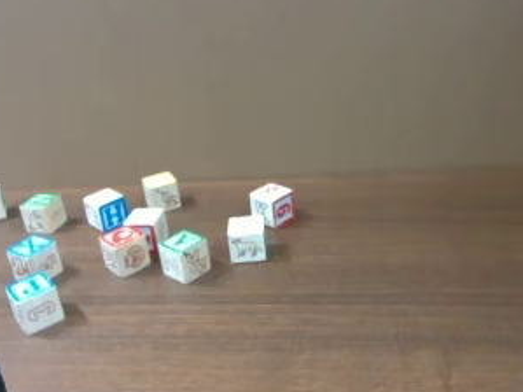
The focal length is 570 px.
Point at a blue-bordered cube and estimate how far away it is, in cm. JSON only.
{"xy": [104, 203], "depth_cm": 54.1}
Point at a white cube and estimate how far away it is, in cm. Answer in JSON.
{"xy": [34, 296], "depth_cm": 41.0}
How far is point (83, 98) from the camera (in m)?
0.615
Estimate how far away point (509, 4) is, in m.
0.538
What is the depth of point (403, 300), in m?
0.416
